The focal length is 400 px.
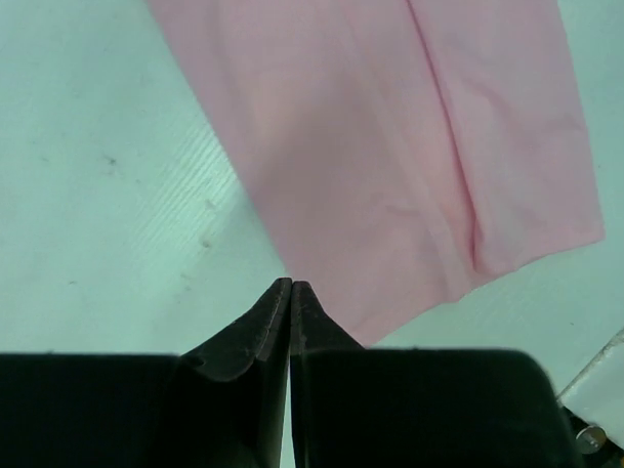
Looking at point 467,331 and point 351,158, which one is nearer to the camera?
point 351,158

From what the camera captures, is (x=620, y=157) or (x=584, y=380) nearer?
(x=620, y=157)

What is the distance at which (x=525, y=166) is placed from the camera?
301 millimetres

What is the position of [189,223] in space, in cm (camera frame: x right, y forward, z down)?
(-8.9, 29.0, -0.7)

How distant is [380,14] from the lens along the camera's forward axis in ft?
0.88

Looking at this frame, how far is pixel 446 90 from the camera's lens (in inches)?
11.12

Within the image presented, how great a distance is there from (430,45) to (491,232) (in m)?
0.14

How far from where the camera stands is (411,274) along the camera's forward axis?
1.030 feet

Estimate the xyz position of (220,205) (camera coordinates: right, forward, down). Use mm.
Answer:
(-66, 289, -21)

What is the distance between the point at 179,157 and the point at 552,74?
0.27 m

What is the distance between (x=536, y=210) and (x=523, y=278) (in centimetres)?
5.6

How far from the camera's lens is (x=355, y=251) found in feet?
1.00

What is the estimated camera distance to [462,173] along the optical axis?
11.72 inches

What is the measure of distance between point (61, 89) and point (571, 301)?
0.42 metres

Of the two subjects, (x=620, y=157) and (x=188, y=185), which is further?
(x=620, y=157)

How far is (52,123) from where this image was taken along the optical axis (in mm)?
266

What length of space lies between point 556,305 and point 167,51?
1.169 feet

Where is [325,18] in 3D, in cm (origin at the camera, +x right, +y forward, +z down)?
(0.9, 26.6, -14.2)

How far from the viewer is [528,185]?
30.5 cm

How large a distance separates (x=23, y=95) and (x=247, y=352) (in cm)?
27.9

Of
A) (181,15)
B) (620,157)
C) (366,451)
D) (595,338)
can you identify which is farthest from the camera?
(595,338)

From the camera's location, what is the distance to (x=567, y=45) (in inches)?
11.08

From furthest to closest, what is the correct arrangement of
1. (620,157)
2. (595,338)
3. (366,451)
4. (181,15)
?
(595,338) > (620,157) > (181,15) > (366,451)
